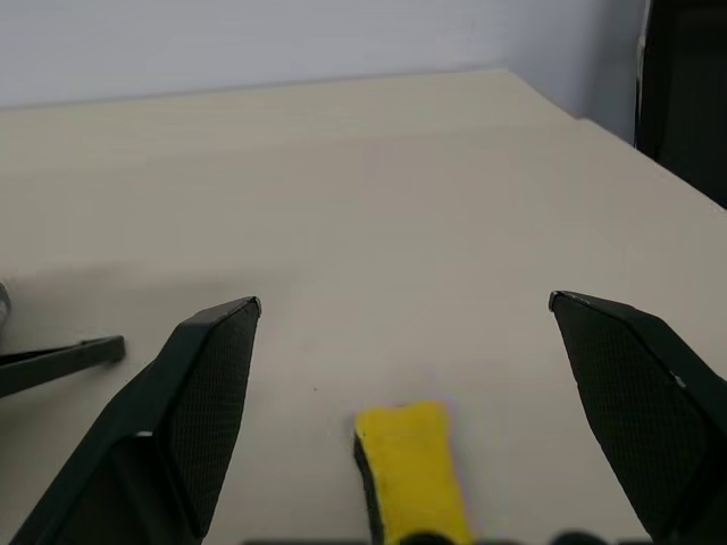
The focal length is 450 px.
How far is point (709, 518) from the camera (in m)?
0.062
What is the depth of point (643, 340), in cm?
7.3
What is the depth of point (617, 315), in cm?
8.0
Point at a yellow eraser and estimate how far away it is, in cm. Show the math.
Location: (409, 467)
Edge pixels: (365, 488), (452, 469)
Size in pixels = √((452 − 365)² + (488 − 469)²) = 89 px
True size ≈ 3.2 cm
Distance from the camera = focal length × true size ÷ size in pixels = 450 × 3.2 ÷ 89 = 16.2 cm
